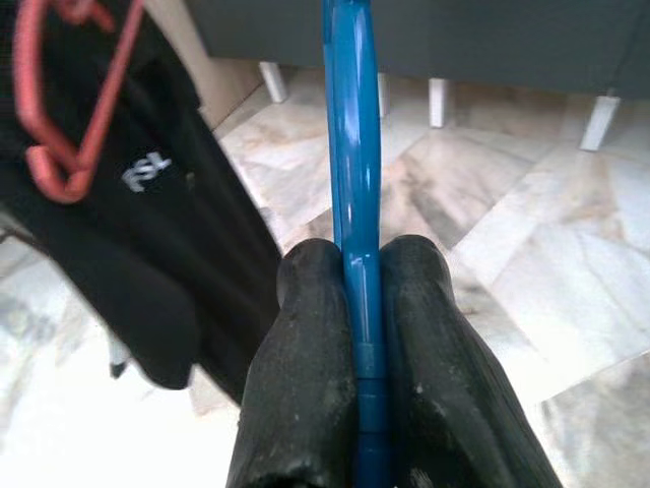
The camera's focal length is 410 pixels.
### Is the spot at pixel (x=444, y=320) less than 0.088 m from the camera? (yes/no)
yes

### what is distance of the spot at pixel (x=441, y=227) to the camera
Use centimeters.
Its depth is about 96.7 cm.

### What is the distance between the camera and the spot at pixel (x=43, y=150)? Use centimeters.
About 24.6 cm.

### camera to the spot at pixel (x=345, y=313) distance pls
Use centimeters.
About 7.2 cm.

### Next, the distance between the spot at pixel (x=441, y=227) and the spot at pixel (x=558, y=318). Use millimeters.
Roughly 314 mm in a straight line.

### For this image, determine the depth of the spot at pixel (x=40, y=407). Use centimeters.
It's roughly 90.2 cm from the lens.

